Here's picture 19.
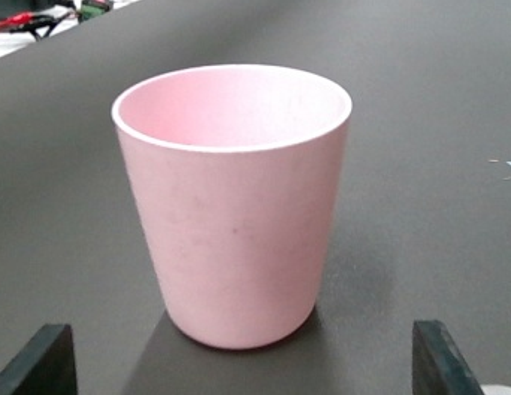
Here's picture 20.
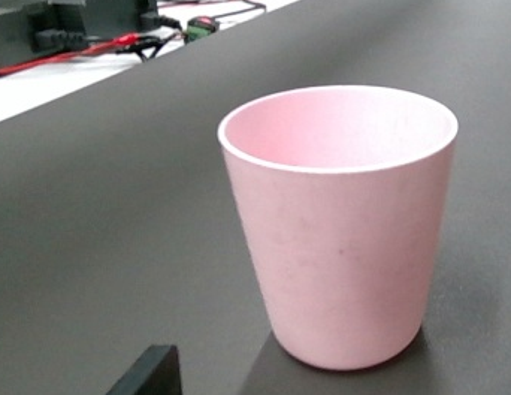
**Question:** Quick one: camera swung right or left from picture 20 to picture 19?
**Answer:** right

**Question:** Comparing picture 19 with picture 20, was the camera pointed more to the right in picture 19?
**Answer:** yes

